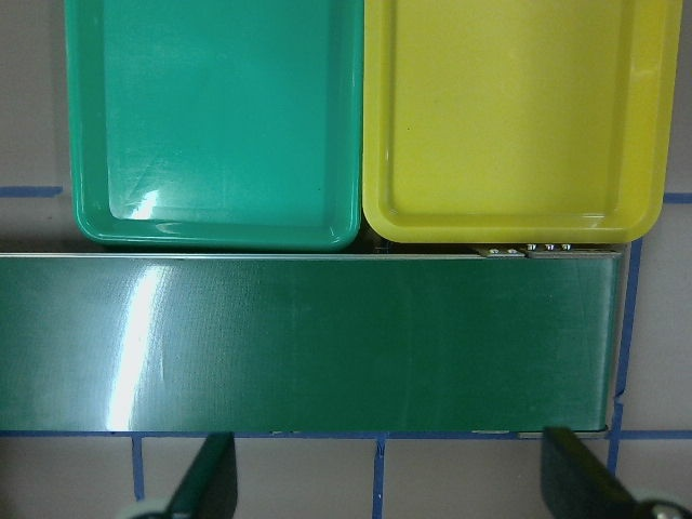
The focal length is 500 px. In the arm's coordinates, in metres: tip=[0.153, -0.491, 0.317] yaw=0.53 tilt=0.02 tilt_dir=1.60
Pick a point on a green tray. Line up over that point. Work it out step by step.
Green tray: pixel (217, 108)
Where the gripper would land: (361, 300)
Error right in the picture: about -0.123 m
Error up in the picture: about 0.167 m
Picture right, in the arm's axes = (cos(yaw), sin(yaw)) = (cos(0.53), sin(0.53)) = (0.863, 0.506)
Picture up, in the arm's axes = (-sin(yaw), cos(yaw)) = (-0.506, 0.863)
Move = error right * picture right + error up * picture up = -0.123 * (0.863, 0.506) + 0.167 * (-0.506, 0.863) = (-0.191, 0.082) m
Target = tip + move = (0.153, -0.491) + (-0.191, 0.082) = (-0.038, -0.409) m
Length of the move = sqrt((-0.191)^2 + 0.082^2) = 0.208 m
Lined up already (within 0.02 m)? 0.208 >= 0.02, so no
